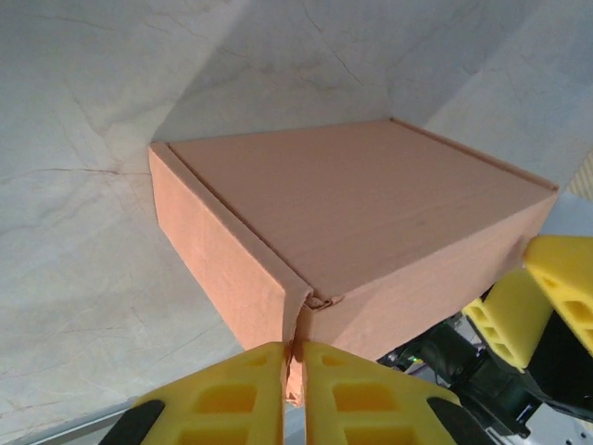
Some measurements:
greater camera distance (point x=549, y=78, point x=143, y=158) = point x=549, y=78
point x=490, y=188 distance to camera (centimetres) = 15
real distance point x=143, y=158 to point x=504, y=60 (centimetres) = 27
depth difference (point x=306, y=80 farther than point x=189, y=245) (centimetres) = 4
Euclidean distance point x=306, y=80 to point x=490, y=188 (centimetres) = 10
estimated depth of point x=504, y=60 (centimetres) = 27
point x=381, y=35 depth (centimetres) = 19
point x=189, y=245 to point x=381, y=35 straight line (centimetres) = 14
